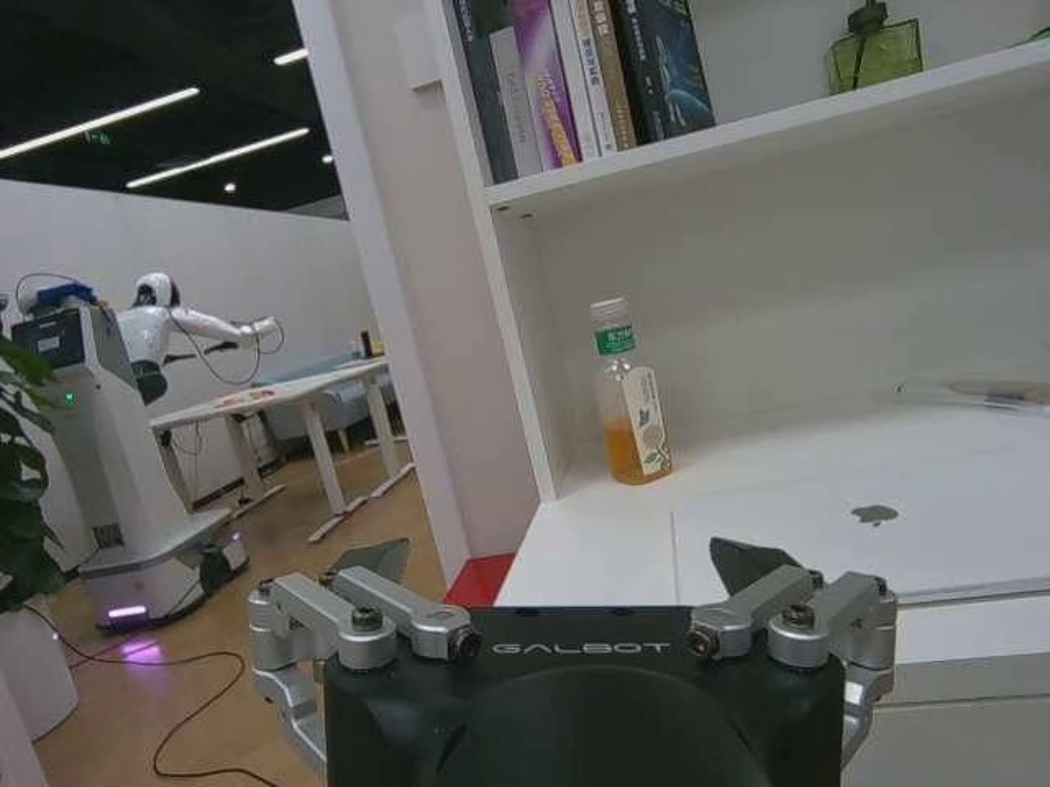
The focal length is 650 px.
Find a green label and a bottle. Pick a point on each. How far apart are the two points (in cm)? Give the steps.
Green label: pixel (614, 340), depth ≈ 67.8 cm
Bottle: pixel (629, 400), depth ≈ 67.4 cm
Gap in the image plane ≈ 6.5 cm
Depth gap = 67.8 − 67.4 = 0.4 cm
Total distance = √(gap in the image plane² + depth gap²) = √(6.5² + 0.4²) = 6.5 cm
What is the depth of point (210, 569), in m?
2.635
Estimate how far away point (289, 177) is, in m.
6.136
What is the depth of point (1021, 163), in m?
0.753
